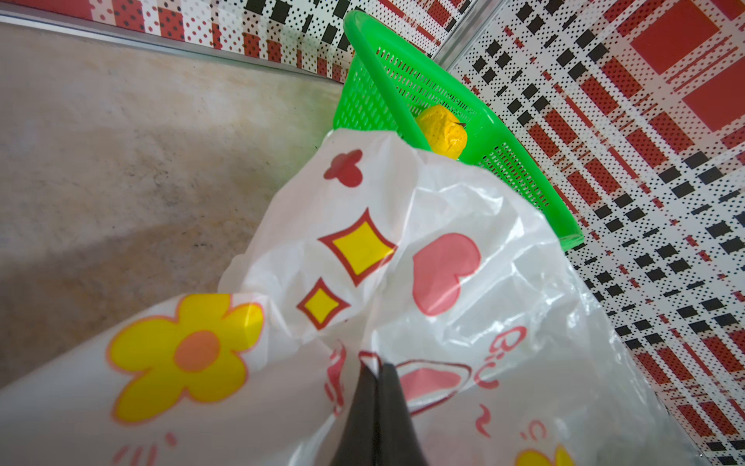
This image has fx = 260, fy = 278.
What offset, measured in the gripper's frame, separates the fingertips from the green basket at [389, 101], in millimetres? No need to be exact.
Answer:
right 10 millimetres, up 81 millimetres, forward 144 millimetres
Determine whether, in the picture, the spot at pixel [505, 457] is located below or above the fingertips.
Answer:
below
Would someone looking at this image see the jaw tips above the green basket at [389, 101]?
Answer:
no
